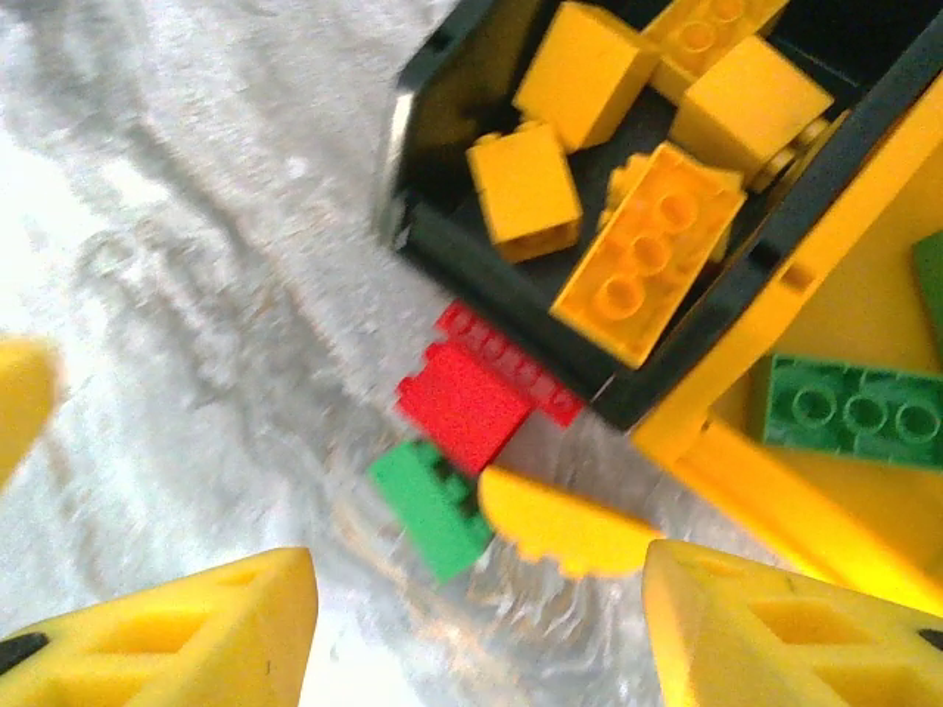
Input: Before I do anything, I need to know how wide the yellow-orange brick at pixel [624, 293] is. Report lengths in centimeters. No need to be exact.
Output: 3 cm, roughly.
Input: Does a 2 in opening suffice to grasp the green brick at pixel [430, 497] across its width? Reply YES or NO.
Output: YES.
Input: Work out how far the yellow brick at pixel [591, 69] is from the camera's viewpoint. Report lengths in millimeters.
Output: It's 198 mm away.
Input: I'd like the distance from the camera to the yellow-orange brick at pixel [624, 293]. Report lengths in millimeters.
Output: Roughly 175 mm.
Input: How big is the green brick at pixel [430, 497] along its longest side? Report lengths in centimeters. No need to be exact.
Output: I make the green brick at pixel [430, 497] about 5 cm.
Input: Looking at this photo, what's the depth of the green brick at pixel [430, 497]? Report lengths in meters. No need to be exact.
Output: 0.20 m, roughly.
